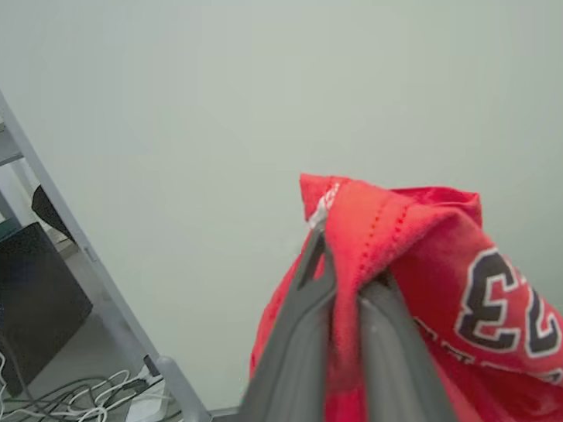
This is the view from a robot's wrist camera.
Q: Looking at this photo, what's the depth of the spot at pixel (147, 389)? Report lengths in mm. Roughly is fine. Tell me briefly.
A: 1114 millimeters.
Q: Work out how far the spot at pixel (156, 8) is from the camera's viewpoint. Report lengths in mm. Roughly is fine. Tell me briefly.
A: It's about 546 millimeters away.
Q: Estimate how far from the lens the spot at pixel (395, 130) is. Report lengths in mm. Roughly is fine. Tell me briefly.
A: 529 millimeters from the camera.
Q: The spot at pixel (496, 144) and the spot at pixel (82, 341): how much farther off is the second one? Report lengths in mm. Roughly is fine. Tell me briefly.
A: Roughly 1033 millimeters.
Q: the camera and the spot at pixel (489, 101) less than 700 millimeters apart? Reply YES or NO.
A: YES
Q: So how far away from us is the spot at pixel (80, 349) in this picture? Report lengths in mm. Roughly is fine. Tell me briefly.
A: It's about 1482 millimeters away.
